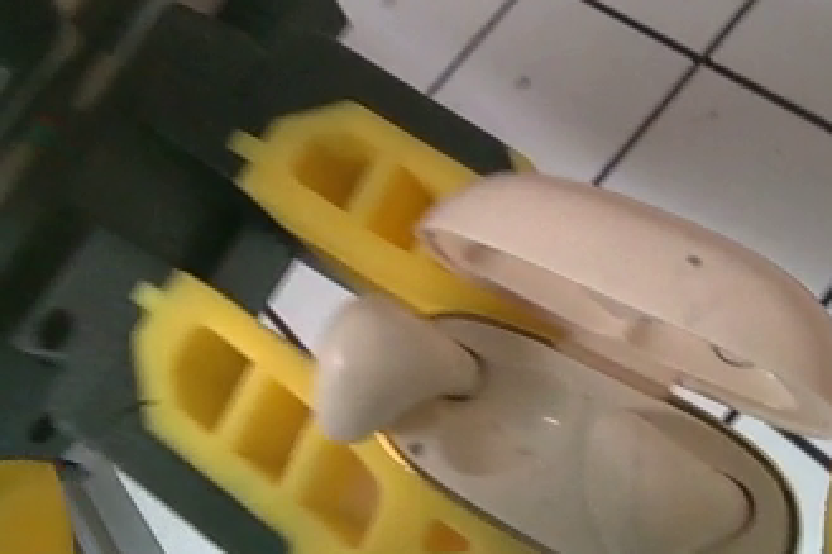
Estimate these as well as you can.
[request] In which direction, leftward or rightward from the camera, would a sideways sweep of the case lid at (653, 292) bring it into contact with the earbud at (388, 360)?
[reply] leftward
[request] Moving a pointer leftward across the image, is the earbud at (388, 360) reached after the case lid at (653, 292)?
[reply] yes
